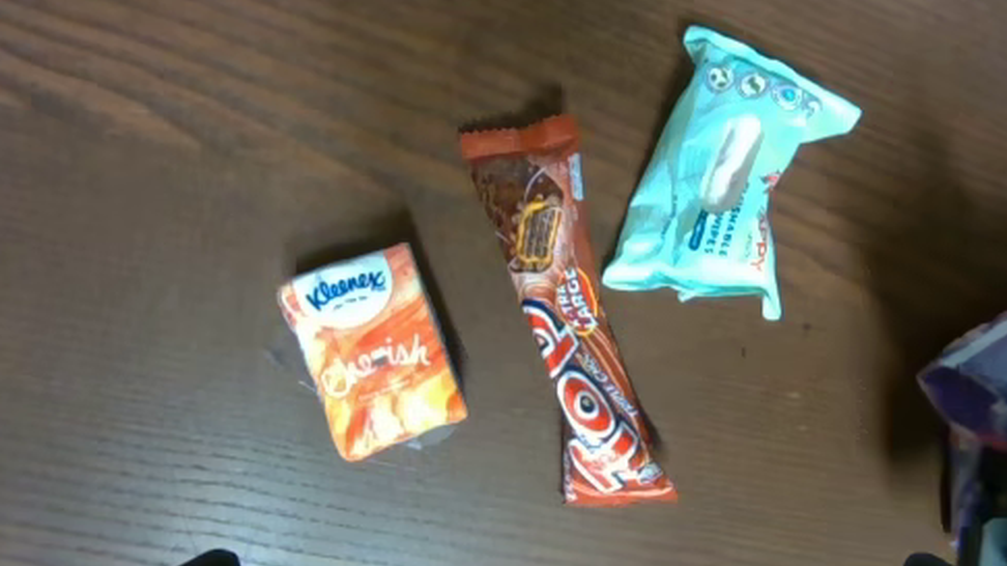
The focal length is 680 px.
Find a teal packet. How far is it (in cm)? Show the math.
Location: (753, 110)
Endpoints: (697, 296), (776, 61)
Apparent size = sqrt((776 - 697)^2 + (296 - 61)^2) = 248 px
Actual size ≈ 10.9 cm
Distance from the camera = focal length * actual size / apparent size = 680 * 10.9 / 248 = 29.9 cm
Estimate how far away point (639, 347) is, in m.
0.322
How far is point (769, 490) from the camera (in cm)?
34.7
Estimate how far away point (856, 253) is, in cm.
35.1
